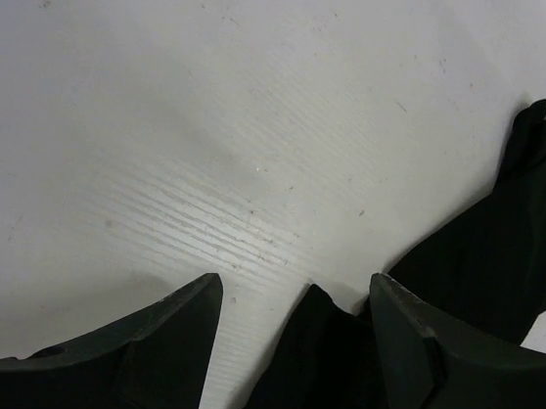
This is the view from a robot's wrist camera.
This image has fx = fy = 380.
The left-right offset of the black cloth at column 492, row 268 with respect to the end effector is 16.4 cm to the right.
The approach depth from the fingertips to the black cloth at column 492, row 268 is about 10.6 cm.
